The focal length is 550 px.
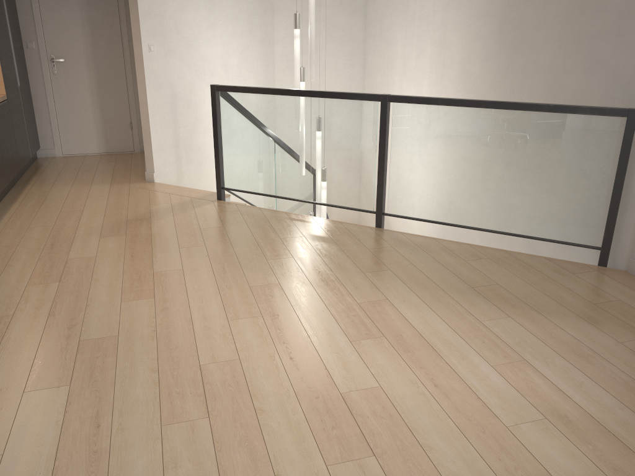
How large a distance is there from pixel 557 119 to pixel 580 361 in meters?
1.63

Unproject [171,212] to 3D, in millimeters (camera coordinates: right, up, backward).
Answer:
(-1215, 209, -4575)

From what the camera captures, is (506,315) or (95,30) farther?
(95,30)

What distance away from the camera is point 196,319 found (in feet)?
9.42

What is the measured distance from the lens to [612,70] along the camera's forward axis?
346 cm

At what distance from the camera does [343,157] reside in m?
4.23

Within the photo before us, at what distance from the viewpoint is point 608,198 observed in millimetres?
3591

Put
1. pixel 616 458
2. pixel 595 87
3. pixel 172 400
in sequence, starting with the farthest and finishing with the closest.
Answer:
pixel 595 87, pixel 172 400, pixel 616 458

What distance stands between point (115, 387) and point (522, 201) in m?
2.77

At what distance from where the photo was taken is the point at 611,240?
349cm

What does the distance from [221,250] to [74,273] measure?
930 mm

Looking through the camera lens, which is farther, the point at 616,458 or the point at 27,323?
the point at 27,323

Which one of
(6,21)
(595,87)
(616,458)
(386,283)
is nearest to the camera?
(616,458)

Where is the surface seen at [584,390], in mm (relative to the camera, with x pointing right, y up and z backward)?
(1123, -643, -2313)

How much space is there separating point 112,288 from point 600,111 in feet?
10.1

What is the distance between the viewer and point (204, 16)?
5726 mm

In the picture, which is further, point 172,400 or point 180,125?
point 180,125

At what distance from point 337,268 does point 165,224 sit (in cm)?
157

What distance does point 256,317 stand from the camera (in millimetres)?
2900

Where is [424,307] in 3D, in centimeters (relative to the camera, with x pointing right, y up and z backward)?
(59, -38, -301)

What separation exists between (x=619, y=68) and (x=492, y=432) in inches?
99.9

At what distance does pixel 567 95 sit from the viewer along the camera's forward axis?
3.85m

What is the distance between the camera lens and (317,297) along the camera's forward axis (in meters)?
3.11
